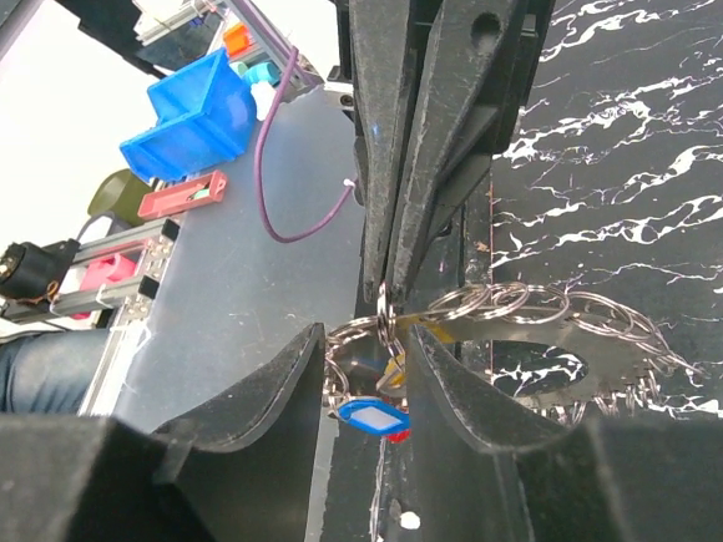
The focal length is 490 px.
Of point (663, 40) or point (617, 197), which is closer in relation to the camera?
point (617, 197)

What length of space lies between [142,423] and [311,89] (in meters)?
0.57

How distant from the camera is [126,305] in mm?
778

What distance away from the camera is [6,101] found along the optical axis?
200.6cm

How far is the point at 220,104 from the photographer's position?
2.594 ft

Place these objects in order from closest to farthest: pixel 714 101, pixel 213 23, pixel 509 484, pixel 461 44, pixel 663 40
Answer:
pixel 509 484 → pixel 461 44 → pixel 714 101 → pixel 663 40 → pixel 213 23

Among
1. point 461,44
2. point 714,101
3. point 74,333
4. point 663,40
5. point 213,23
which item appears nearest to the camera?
point 461,44

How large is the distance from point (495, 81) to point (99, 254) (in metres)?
0.91

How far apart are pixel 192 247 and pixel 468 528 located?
77.4cm

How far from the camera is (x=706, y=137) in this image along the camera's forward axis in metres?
0.42

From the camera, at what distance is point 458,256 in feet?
1.67

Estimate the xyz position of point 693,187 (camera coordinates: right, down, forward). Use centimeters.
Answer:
(28.4, -7.1, 40.8)

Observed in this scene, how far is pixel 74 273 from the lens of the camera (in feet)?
3.00

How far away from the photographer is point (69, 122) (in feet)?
7.29

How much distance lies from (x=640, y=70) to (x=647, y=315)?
275 millimetres

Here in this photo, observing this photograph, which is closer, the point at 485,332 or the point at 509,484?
the point at 509,484

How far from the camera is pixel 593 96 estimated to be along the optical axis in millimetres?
508

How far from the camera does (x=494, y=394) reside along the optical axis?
0.09m

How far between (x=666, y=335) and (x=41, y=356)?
93.5 centimetres

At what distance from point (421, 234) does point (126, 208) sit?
2.32 meters

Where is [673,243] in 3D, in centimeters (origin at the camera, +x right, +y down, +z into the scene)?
(25.8, -2.3, 39.5)

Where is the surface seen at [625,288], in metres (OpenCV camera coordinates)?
(0.218, 0.014, 0.399)
